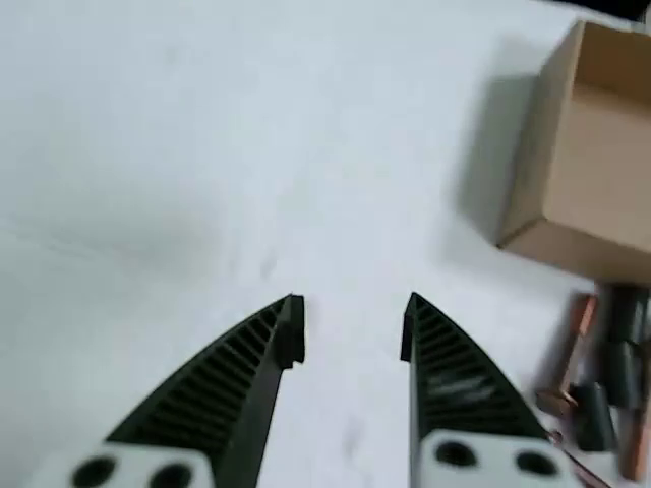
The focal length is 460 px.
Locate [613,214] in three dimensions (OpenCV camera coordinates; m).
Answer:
(0.177, -0.018, 0.283)

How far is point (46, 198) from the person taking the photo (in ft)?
0.858

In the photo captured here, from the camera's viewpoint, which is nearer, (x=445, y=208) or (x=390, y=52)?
(x=445, y=208)

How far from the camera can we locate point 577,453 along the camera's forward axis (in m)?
0.235

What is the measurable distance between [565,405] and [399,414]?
3.21 inches

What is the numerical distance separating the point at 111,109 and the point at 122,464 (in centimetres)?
26.6

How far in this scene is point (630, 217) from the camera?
283 mm

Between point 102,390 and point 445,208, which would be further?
point 445,208

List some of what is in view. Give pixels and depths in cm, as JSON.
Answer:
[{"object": "cardboard box", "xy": [571, 234], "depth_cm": 23.3}]

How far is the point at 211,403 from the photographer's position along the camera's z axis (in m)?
0.091

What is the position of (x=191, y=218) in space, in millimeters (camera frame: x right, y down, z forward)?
(-77, -14, 263)

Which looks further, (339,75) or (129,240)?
(339,75)

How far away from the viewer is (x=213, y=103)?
295 millimetres

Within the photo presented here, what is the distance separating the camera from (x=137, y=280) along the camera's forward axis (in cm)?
24.8

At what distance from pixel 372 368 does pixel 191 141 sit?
0.172 m

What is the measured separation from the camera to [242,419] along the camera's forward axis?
0.088m

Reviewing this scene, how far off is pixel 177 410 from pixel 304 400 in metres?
0.153

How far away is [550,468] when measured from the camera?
0.239 ft
